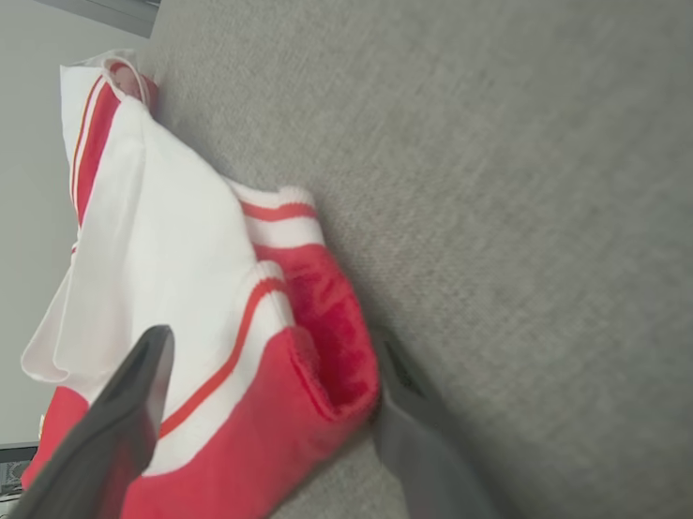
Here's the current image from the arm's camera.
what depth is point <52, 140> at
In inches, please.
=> Roughly 21.5 inches.
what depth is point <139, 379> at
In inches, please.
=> Roughly 3.2 inches.
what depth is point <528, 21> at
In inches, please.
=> Roughly 3.0 inches.
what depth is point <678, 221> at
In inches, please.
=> Roughly 2.3 inches.
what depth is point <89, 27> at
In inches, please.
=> Roughly 19.6 inches.
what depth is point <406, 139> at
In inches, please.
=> Roughly 3.6 inches.
